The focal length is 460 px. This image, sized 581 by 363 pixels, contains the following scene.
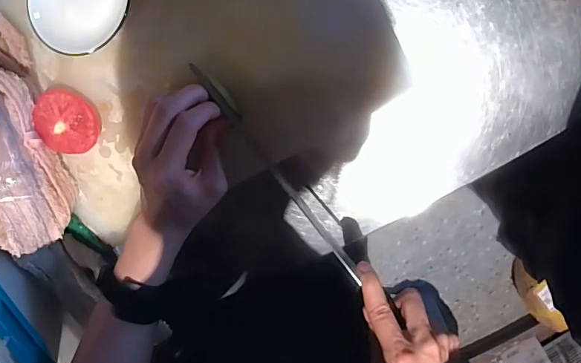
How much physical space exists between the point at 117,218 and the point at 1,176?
0.399 feet

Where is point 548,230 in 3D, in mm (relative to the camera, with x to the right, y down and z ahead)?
(361, 70, 559)

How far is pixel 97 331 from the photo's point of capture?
1.169 feet

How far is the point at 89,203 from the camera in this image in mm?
413

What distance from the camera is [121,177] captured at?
1.324ft

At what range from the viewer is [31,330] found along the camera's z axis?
1.233ft

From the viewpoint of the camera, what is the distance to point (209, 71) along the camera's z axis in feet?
1.18

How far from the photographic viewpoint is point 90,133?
37.2cm

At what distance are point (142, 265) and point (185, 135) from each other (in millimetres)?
123

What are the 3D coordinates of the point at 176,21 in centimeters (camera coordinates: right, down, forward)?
(-9.1, -13.0, 34.6)

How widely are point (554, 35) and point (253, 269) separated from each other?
387mm

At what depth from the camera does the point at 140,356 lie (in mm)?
373

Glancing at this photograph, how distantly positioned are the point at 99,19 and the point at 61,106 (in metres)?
0.09

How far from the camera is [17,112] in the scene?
34.0cm

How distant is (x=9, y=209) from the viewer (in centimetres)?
34.7

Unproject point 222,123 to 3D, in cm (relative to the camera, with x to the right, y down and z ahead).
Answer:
(-5.3, -4.5, 35.1)
